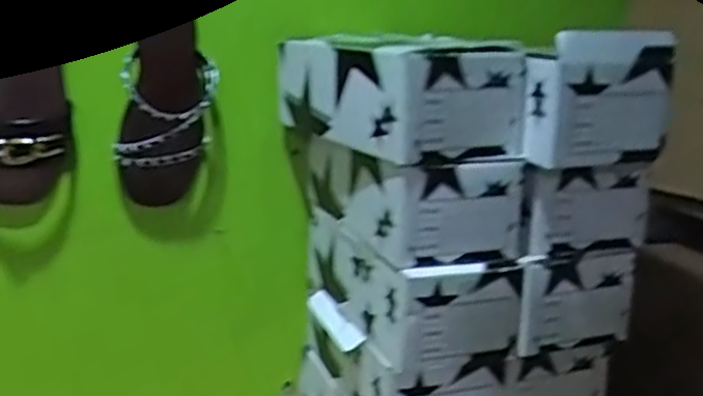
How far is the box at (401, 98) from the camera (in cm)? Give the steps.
Endpoints: (279, 95), (524, 100)
True size ~ 24.1 cm
Size in the image = sqrt((524 - 279)**2 + (100 - 95)**2) = 245 px
Focal length ~ 750 px
Depth = focal length * true size / size in the image = 750 * 24.1 / 245 = 73.8 cm
